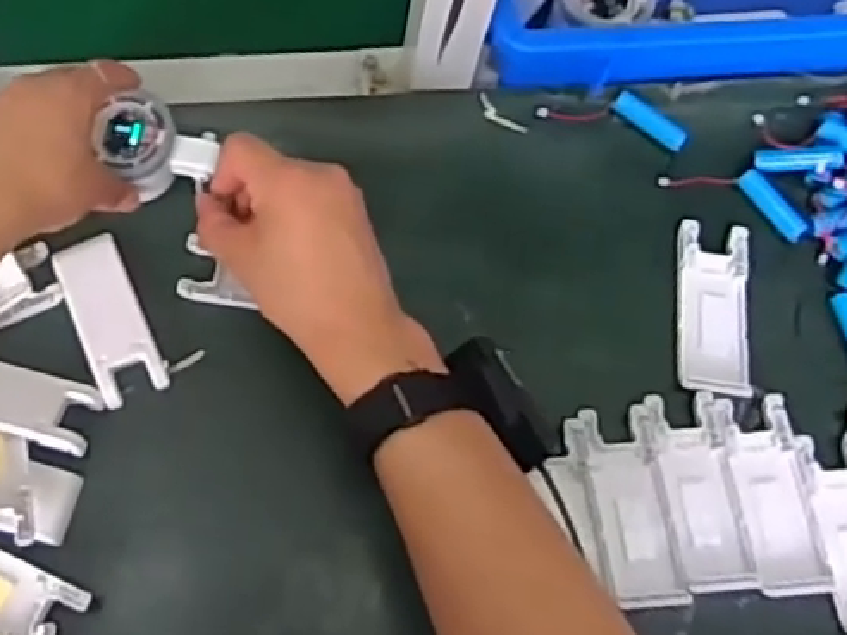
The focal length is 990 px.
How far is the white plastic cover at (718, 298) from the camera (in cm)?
57.9
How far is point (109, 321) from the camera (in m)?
0.58
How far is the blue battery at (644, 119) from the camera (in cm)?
62.1
